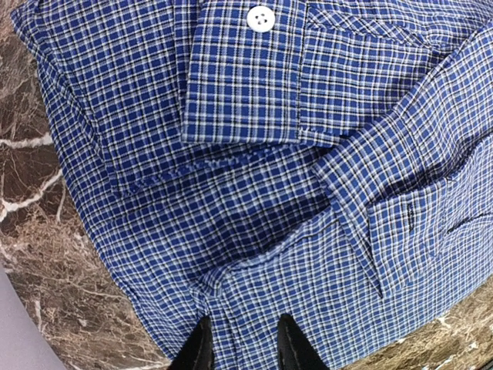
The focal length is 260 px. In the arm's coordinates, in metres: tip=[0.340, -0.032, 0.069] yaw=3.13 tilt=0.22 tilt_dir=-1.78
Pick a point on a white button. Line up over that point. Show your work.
White button: pixel (260, 18)
Spot straight below the gripper: (241, 271)
Error right in the image ≈ 0.011 m
Error up in the image ≈ 0.124 m
Image right, in the arm's axes = (cos(yaw), sin(yaw)) = (cos(3.13), sin(3.13)) = (-1.000, 0.012)
Image up, in the arm's axes = (-sin(yaw), cos(yaw)) = (-0.012, -1.000)
Move = error right · image right + error up · image up = 0.011 · (-1.000, 0.012) + 0.124 · (-0.012, -1.000) = (-0.012, -0.124) m
New position = tip + move = (0.340, -0.032) + (-0.012, -0.124) = (0.328, -0.156) m
Length of the move = √((-0.012)² + (-0.124)²) = 0.125 m
Lined up already (within 0.02 m)? 0.125 ≥ 0.02, so no
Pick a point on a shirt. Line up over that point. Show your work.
Shirt: pixel (296, 169)
Spot straight below the gripper: (241, 271)
Error right in the image ≈ 0.029 m
Error up in the image ≈ 0.053 m
Image right, in the arm's axes = (cos(yaw), sin(yaw)) = (cos(3.13), sin(3.13)) = (-1.000, 0.012)
Image up, in the arm's axes = (-sin(yaw), cos(yaw)) = (-0.012, -1.000)
Move = error right · image right + error up · image up = 0.029 · (-1.000, 0.012) + 0.053 · (-0.012, -1.000) = (-0.030, -0.053) m
New position = tip + move = (0.340, -0.032) + (-0.030, -0.053) = (0.310, -0.085) m
Length of the move = √((-0.030)² + (-0.053)²) = 0.061 m
Lined up already (within 0.02 m)? 0.061 ≥ 0.02, so no
